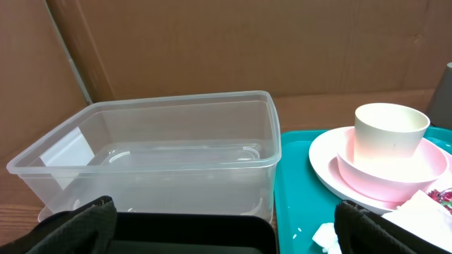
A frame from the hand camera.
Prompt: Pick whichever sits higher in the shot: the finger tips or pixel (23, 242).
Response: The finger tips.

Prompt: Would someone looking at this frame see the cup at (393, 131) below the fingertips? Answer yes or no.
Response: No.

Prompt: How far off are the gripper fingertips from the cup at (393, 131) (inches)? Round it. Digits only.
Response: 10

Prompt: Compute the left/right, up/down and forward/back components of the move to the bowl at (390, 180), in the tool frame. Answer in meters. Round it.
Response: right by 0.18, down by 0.09, forward by 0.13

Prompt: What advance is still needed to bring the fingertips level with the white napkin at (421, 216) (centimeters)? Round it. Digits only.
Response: 9

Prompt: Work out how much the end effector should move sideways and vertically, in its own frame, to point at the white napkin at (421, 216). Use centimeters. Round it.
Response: right by 19, down by 10

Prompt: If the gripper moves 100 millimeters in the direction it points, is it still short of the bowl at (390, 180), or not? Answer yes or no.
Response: Yes.

